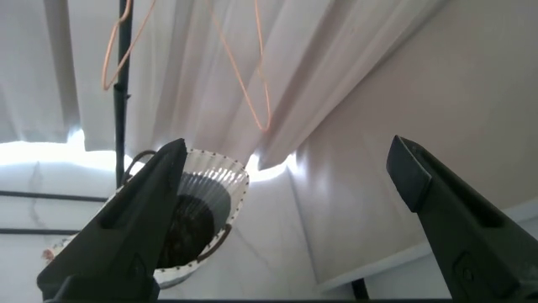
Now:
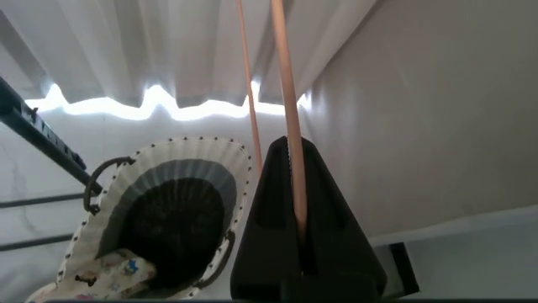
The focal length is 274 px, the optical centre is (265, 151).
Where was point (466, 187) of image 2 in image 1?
[415, 224]
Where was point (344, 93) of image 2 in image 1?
[324, 154]
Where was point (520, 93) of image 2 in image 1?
[445, 153]
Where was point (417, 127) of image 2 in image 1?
[379, 180]
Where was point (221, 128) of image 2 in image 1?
hidden
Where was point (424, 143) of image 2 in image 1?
[385, 192]
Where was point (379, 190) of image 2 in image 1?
[350, 235]
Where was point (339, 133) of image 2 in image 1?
[318, 188]
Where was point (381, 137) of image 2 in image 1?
[352, 189]
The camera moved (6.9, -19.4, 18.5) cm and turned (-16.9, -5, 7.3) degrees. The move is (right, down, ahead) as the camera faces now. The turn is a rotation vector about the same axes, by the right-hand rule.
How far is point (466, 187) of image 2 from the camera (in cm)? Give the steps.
Match in image 1: (415, 224)
Lens distortion: small
Corrected for the turn = (415, 224) rotated by (16.9, 5, -7.3) degrees = (447, 122)
Shift in y = 122 - 187 = -65 px
Pixels from centre = 122 - 151 = -29 px
Depth = (focal length * move down - pixels from centre * move ahead) / shift = (274 * (-19.4) - (-29) * 18.5) / (-65) = (-5315.6 - (-536.5)) / (-65) = -4779.1 / (-65) = 73.5 cm
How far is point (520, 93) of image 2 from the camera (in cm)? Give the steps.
Match in image 1: (445, 153)
Lens distortion: too large to triangulate
Estimated depth: about 62.5 cm
